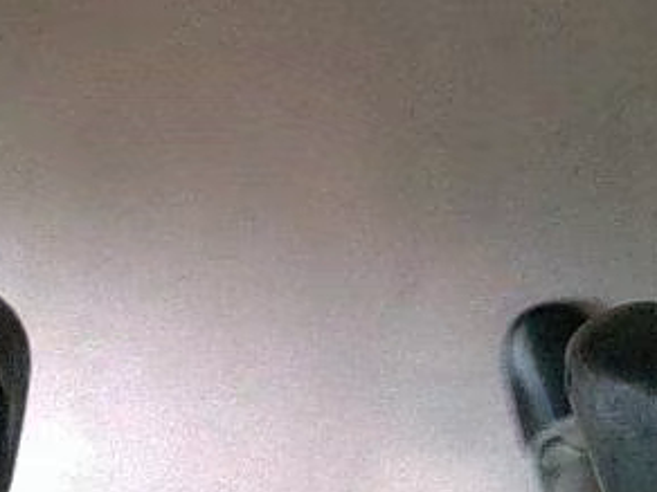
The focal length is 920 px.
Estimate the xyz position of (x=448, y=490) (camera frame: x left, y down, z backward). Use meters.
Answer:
(-0.084, 0.174, -0.650)

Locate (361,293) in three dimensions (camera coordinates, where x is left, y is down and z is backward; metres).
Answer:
(-0.022, 0.033, -0.646)

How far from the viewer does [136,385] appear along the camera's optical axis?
2.155ft

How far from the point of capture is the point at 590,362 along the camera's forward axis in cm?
10.0

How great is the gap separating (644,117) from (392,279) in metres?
0.197

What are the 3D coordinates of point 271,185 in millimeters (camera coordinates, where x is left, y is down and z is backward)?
(41, -42, -644)

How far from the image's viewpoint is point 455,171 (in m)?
0.639

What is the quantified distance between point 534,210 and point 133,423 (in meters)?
0.321

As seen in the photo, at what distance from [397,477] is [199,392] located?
154mm

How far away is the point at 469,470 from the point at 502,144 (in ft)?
0.744

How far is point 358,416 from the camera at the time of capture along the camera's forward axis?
65.1cm

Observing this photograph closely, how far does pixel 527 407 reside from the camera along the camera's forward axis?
24.81 inches

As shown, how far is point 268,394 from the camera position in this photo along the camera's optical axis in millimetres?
653

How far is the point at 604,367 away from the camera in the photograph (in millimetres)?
97

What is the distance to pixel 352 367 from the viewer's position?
64.9 cm

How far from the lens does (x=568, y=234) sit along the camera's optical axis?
0.638m
